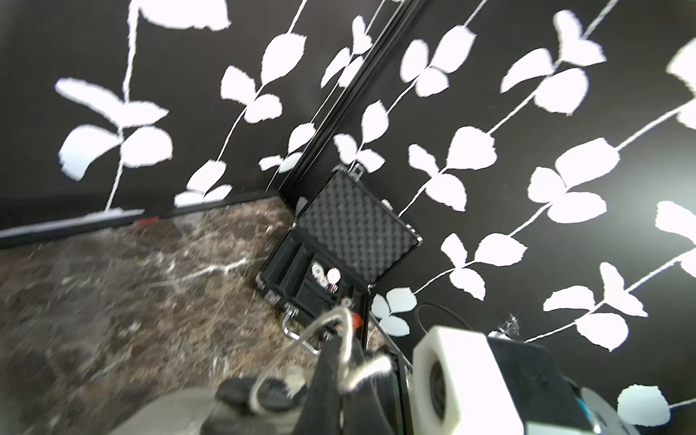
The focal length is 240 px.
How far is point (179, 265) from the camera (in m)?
0.462
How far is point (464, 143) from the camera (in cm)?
59.0
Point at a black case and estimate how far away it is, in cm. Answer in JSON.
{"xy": [346, 231], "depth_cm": 68.8}
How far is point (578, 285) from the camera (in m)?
0.530
